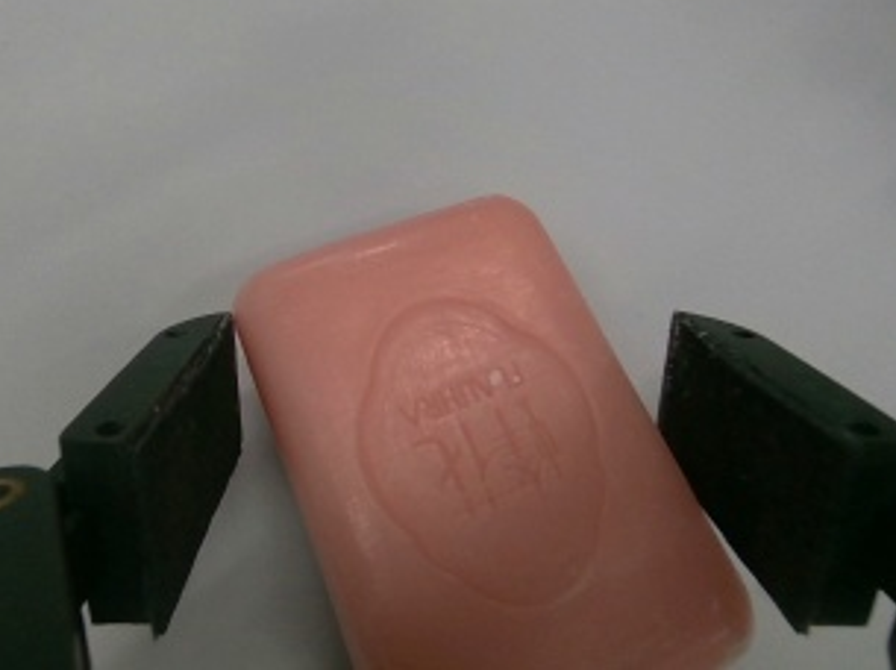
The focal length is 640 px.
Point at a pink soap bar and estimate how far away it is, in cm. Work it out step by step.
Location: (518, 545)
Endpoints: (310, 530), (646, 412)
Apparent size = √((646 - 310)² + (530 - 412)²) = 356 px
Real size ≈ 5.0 cm
Distance from the camera = focal length × real size / apparent size = 640 × 5.0 / 356 = 9.0 cm
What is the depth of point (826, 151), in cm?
14.5
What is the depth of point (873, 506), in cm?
6.4
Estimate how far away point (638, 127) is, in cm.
14.5
